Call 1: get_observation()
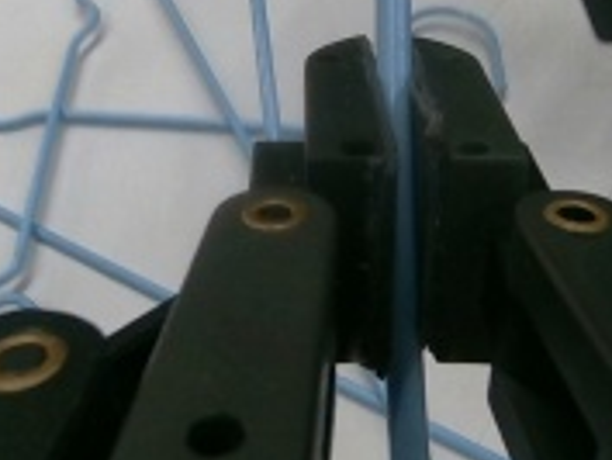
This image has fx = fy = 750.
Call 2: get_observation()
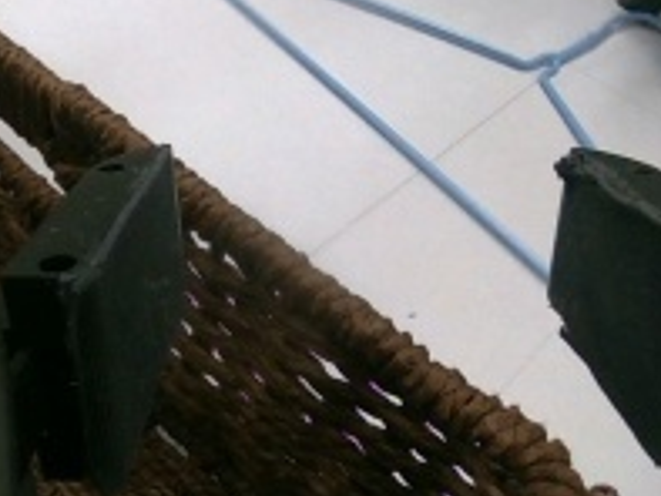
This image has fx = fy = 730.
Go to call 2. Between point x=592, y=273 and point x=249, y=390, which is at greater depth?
point x=249, y=390
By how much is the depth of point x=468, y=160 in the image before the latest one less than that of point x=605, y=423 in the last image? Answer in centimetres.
17.9
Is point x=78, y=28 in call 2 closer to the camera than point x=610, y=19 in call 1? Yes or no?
No.
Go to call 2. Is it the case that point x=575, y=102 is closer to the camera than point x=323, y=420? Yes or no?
No.
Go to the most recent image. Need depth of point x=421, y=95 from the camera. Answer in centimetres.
37.1
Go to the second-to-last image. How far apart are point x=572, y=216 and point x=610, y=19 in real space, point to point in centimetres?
18.6
